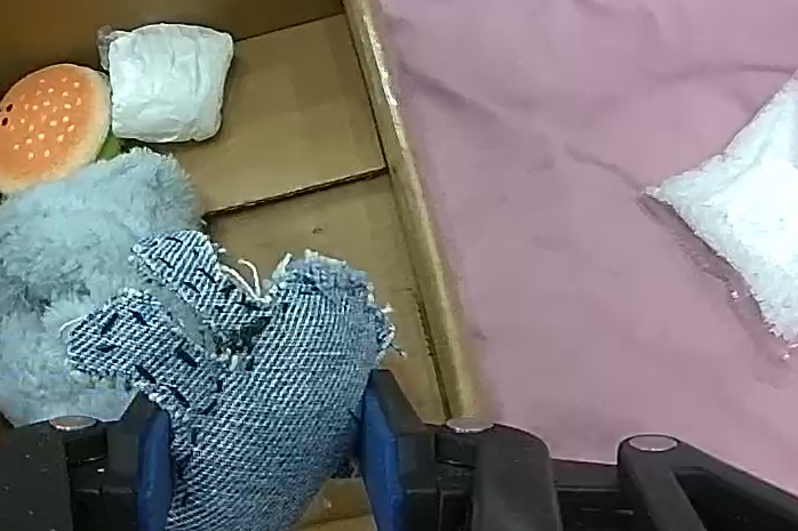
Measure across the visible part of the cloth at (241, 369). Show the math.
Real size ≈ 4.7 cm
Endpoints: (187, 231), (299, 517)
Size in the image = √((299 − 187)² + (517 − 231)²) = 307 px
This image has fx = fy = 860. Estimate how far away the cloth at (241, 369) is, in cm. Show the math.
Distance = focal length × real size / size in the image = 860 × 4.7 / 307 = 13.2 cm
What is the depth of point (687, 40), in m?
0.30
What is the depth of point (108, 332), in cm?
11.9
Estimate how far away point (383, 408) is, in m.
0.12
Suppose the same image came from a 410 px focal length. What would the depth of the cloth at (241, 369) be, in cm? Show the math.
Distance = focal length × real size / size in the image = 410 × 4.7 / 307 = 6.3 cm
